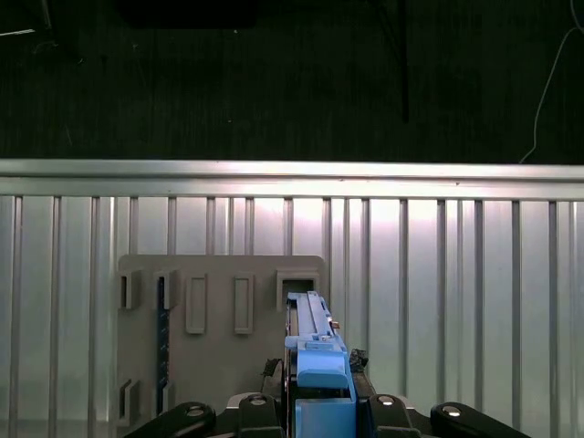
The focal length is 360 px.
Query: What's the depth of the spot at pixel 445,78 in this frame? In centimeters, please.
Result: 118.7 centimeters.
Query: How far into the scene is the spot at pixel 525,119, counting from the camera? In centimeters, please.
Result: 119.2 centimeters.
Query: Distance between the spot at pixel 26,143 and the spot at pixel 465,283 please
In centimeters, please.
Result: 134.9 centimeters.
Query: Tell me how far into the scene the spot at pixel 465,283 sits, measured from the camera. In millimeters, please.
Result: 372 millimeters.
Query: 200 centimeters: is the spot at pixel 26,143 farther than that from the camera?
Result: No.
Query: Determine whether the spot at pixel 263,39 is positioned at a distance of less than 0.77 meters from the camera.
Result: No.
